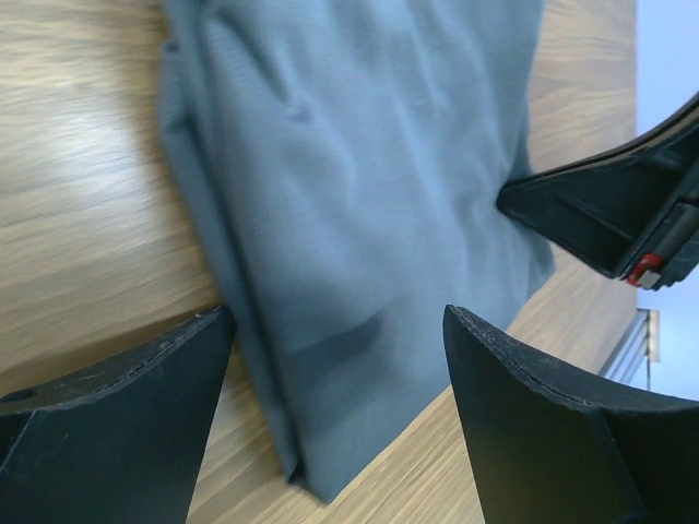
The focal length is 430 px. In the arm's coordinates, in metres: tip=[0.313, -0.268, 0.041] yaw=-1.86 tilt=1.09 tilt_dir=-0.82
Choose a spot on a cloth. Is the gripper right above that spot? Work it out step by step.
Cloth: at (345, 137)
Spot straight below the gripper: (325, 313)
Error right in the picture ≈ 0.014 m
Error up in the picture ≈ 0.067 m
Picture right, in the arm's axes = (cos(yaw), sin(yaw)) = (cos(-1.86), sin(-1.86)) = (-0.285, -0.958)
Picture up, in the arm's axes = (-sin(yaw), cos(yaw)) = (0.958, -0.285)
Move = error right · picture right + error up · picture up = 0.014 · (-0.285, -0.958) + 0.067 · (0.958, -0.285) = (0.060, -0.033) m
New position = tip + move = (0.313, -0.268) + (0.060, -0.033) = (0.373, -0.301) m
Length of the move = √(0.060² + (-0.033)²) = 0.068 m
Lined up (within 0.02 m)? 0.068 ≥ 0.02, so no
